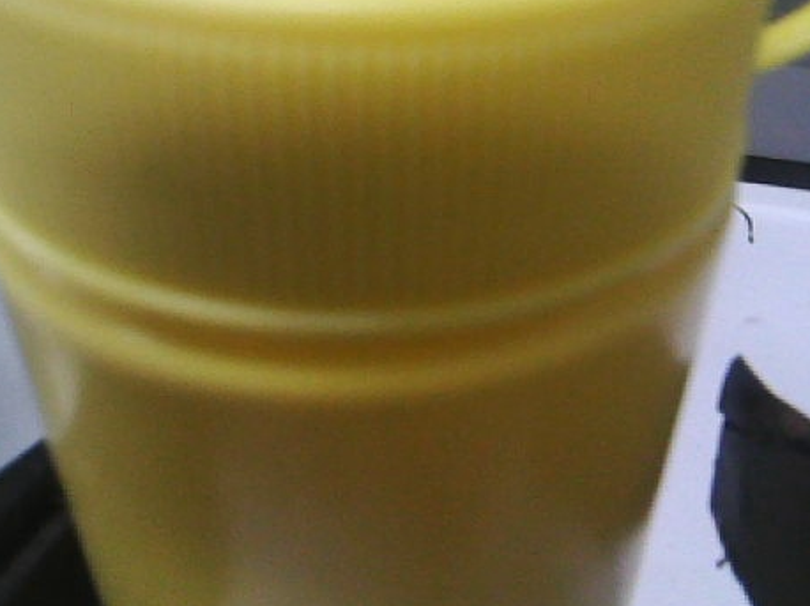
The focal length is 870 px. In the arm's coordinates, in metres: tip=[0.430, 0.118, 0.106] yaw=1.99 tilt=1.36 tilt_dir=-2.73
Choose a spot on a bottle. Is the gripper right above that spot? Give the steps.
Bottle: at (352, 112)
Where the gripper would land: (430, 462)
Offset right in the image ≈ -0.011 m
Offset up in the image ≈ 0.035 m
Image right, in the arm's axes = (cos(yaw), sin(yaw)) = (cos(1.99), sin(1.99)) = (-0.407, 0.913)
Image up, in the arm's axes = (-sin(yaw), cos(yaw)) = (-0.913, -0.407)
Move = offset right × image right + offset up × image up = -0.011 × (-0.407, 0.913) + 0.035 × (-0.913, -0.407) = (-0.027, -0.024) m
Goal = tip + move = (0.430, 0.118) + (-0.027, -0.024) = (0.403, 0.094) m
Length of the move = √((-0.027)² + (-0.024)²) = 0.036 m
Lined up (within 0.02 m)? 0.036 ≥ 0.02, so no
